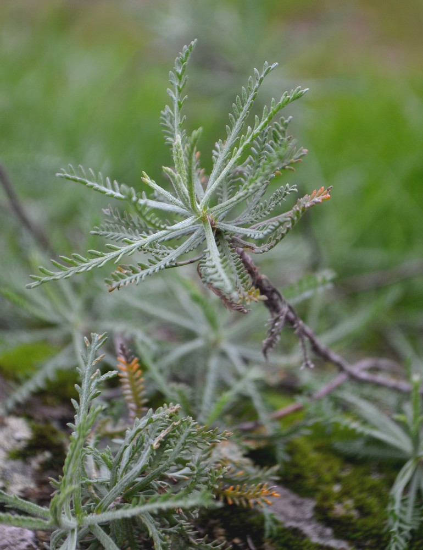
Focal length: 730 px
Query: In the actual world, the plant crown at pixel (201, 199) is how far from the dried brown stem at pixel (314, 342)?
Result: 52 millimeters
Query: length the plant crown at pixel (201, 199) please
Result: 76 millimeters
